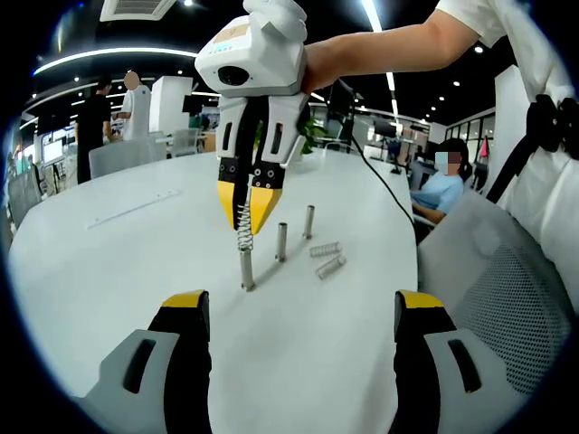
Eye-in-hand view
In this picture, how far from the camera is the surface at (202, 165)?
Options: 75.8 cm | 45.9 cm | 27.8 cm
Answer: 75.8 cm
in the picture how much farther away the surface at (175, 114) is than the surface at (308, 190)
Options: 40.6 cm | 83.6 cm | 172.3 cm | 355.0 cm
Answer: 355.0 cm
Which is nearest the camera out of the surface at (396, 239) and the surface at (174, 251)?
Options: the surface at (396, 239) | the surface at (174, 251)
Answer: the surface at (174, 251)
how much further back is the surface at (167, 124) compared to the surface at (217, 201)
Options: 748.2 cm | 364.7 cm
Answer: 364.7 cm
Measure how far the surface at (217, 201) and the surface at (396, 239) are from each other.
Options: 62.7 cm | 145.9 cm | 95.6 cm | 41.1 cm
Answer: 41.1 cm
